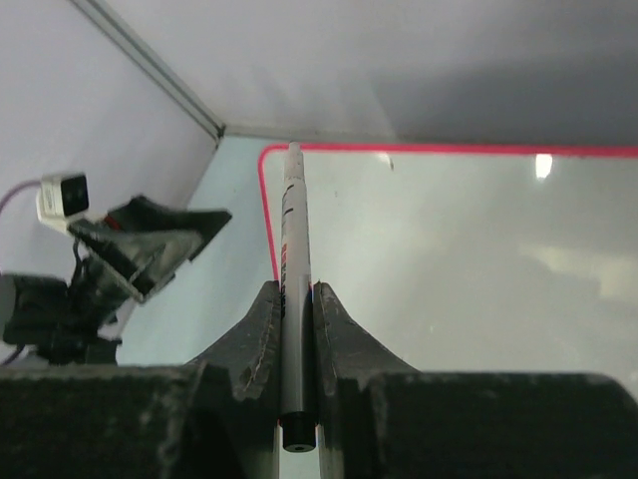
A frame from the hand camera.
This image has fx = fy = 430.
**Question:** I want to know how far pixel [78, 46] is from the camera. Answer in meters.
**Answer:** 0.654

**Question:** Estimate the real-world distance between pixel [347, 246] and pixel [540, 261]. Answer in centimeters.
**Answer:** 15.8

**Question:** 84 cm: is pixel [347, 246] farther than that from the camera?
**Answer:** no

